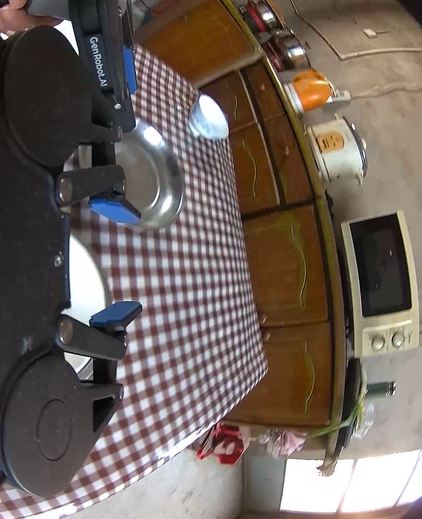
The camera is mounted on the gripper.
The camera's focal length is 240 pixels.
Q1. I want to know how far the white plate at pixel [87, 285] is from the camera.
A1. 0.235 metres

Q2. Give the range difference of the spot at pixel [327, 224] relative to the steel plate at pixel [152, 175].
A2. 0.253 metres

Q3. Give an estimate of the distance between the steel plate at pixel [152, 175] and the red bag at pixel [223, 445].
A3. 1.165 metres

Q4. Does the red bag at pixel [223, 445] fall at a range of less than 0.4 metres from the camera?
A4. no

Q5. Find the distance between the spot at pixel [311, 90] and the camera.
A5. 0.807 metres

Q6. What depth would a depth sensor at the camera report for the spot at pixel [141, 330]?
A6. 0.338 metres

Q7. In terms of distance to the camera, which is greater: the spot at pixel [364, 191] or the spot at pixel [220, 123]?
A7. the spot at pixel [364, 191]

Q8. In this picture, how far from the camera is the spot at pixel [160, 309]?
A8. 0.379 metres

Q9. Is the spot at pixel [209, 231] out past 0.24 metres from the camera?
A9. yes

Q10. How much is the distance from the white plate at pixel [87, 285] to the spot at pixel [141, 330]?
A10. 0.133 metres

